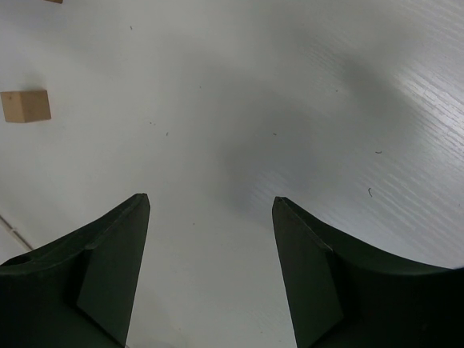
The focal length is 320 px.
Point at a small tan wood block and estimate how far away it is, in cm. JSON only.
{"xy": [24, 106], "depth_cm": 29.5}
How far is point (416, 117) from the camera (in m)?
0.186
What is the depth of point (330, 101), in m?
0.204
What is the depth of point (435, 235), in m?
0.197
